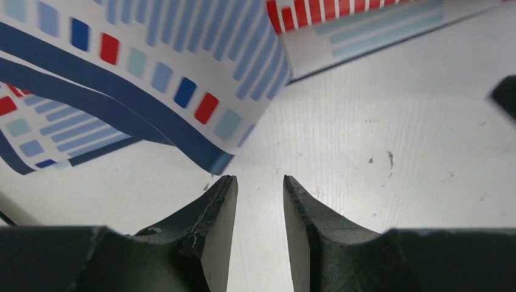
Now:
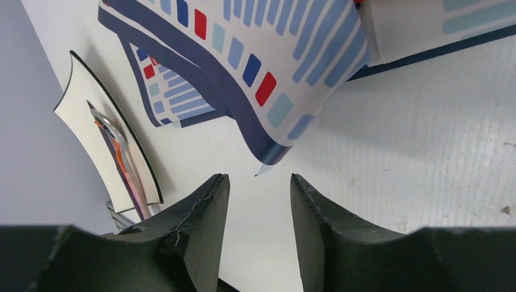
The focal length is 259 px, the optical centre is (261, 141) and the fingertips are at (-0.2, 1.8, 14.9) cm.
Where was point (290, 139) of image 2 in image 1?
[238, 147]
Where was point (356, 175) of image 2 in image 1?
[278, 165]
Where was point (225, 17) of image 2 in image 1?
[148, 43]
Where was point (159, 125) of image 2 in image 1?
[30, 171]
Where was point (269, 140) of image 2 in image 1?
[216, 153]
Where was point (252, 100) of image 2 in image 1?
[190, 120]
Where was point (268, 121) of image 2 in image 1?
[215, 136]
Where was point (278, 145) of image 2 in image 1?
[226, 155]
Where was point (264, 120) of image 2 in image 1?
[211, 135]
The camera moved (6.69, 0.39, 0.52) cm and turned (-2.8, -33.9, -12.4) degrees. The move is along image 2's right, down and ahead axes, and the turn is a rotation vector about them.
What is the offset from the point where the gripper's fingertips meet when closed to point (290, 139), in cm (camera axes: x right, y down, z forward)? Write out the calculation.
Same point in image 1: (238, 147)
Lens distortion: small
Without the rotation = (238, 147) rotated by (2.8, 33.9, 12.4) degrees = (403, 147)
Disparity in x = 403 − 290 = 113 px
Pixels from centre = 403 − 261 = 142 px
Depth = (focal length × move right − pixels from centre × move ahead) ÷ disparity = (259 × 6.69 − 142 × 0.52) ÷ 113 = (1732.71 − 73.84) ÷ 113 = 1658.87 ÷ 113 = 14.7 cm
Right of the camera = (x − centre x) × depth ÷ focal length = (290 − 261) × 14.7 ÷ 259 = 1.6 cm
Down from the camera = (y − centre y) × depth ÷ focal length = (139 − 141) × 14.7 ÷ 259 = -0.1 cm
Offset = (right, down, depth) − fingertips = (1.6, -0.1, 14.7) − (-0.2, 1.8, 14.9) = (1.8, -1.9, -0.2) cm
Between the fingers? maybe
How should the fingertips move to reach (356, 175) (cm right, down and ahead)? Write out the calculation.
Same point in image 1: (278, 165)
Lens distortion: small
Without the rotation = (278, 165) rotated by (2.8, 33.9, 12.4) degrees = (452, 180)
Disparity in x = 452 − 356 = 96 px
Pixels from centre = 452 − 261 = 191 px
Depth = (focal length × move right − pixels from centre × move ahead) ÷ disparity = (259 × 6.69 − 191 × 0.52) ÷ 96 = (1732.71 − 99.32) ÷ 96 = 1633.39 ÷ 96 = 17.0 cm
Right of the camera = (x − centre x) × depth ÷ focal length = (356 − 261) × 17.0 ÷ 259 = 6.2 cm
Down from the camera = (y − centre y) × depth ÷ focal length = (175 − 141) × 17.0 ÷ 259 = 2.2 cm
Offset = (right, down, depth) − fingertips = (6.2, 2.2, 17.0) − (-0.2, 1.8, 14.9) = (6.4, 0.4, 2.1) cm
Between the fingers? no
